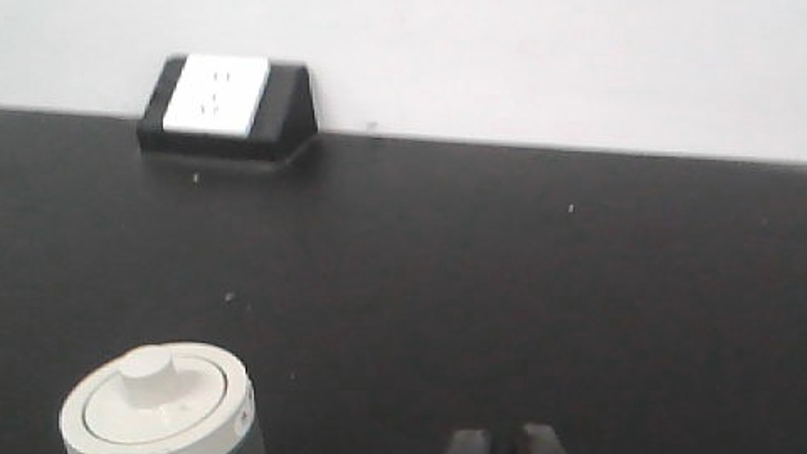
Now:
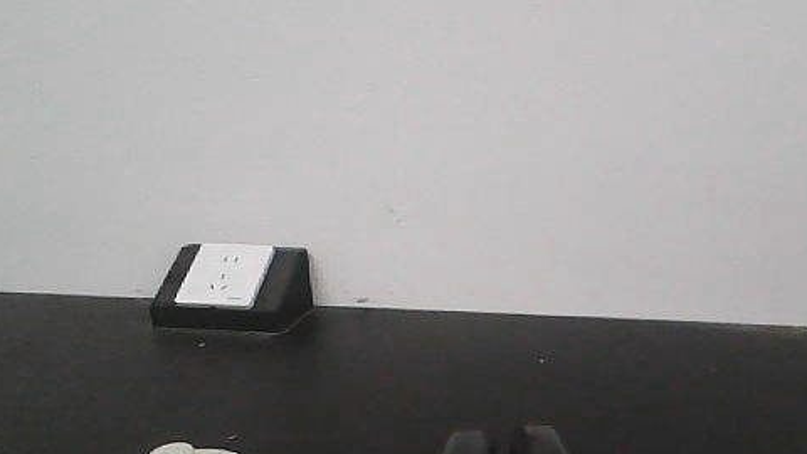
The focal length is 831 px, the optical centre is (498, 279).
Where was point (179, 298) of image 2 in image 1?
[166, 123]
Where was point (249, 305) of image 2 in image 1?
[245, 133]
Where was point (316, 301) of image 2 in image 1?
[321, 125]
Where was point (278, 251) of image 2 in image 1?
[274, 67]
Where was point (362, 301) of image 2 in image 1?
[372, 126]
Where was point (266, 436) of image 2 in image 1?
[267, 296]
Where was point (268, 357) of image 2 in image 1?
[268, 195]
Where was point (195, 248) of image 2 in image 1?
[182, 60]
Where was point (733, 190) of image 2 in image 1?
[805, 6]
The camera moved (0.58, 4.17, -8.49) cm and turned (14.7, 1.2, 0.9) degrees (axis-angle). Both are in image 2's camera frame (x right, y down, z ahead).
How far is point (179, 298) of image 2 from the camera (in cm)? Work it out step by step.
Same point in image 1: (166, 123)
Lens distortion: small
Corrected for the turn = (166, 123) rotated by (-14.7, -1.2, -0.9) degrees = (150, 343)
Shift in y = 343 - 298 = 45 px
Pixels from centre = 343 - 279 = 64 px
Depth = (focal length * move down - pixels from centre * move ahead) / shift = (831 * 4.17 - 64 * (-8.49)) / 45 = (3465.27 - (-543.36)) / 45 = 4008.63 / 45 = 89.1 cm
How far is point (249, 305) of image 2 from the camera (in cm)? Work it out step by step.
Same point in image 1: (245, 133)
Lens distortion: small
Corrected for the turn = (245, 133) rotated by (-14.7, -1.2, -0.9) degrees = (228, 352)
Shift in y = 352 - 305 = 47 px
Pixels from centre = 352 - 279 = 73 px
Depth = (focal length * move down - pixels from centre * move ahead) / shift = (831 * 4.17 - 73 * (-8.49)) / 47 = (3465.27 - (-619.77)) / 47 = 4085.04 / 47 = 86.9 cm
